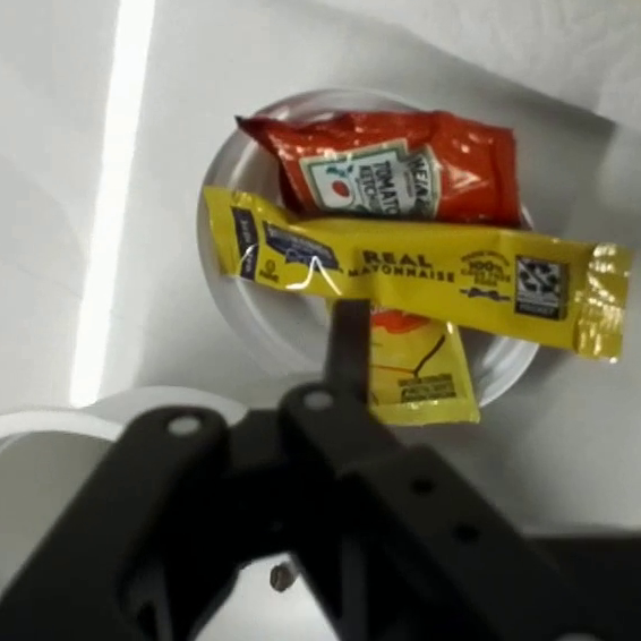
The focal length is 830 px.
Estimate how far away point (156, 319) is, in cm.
26.1
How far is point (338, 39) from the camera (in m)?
0.200
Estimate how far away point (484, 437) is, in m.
0.238
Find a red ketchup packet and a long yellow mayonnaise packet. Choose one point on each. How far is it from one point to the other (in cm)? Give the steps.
Red ketchup packet: at (375, 164), depth ≈ 18.7 cm
Long yellow mayonnaise packet: at (516, 283), depth ≈ 18.4 cm
Offset in the image plane ≈ 4.1 cm
Depth offset = 18.7 - 18.4 = 0.3 cm
Total distance = sqrt(offset in the image plane^2 + depth offset^2) = sqrt(4.1^2 + 0.3^2) = 4.1 cm
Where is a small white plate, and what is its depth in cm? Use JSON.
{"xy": [280, 321], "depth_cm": 22.7}
